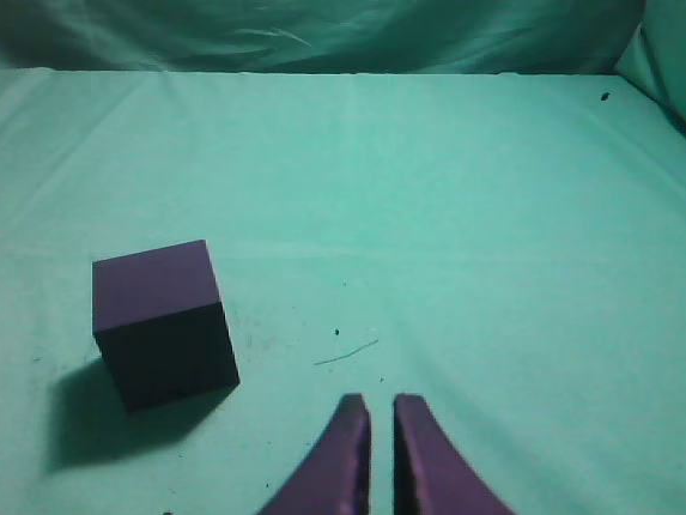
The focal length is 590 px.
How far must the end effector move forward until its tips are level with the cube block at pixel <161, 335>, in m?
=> 0.135
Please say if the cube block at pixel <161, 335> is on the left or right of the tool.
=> left
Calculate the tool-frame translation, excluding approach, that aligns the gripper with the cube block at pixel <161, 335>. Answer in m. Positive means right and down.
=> -0.096, 0.067
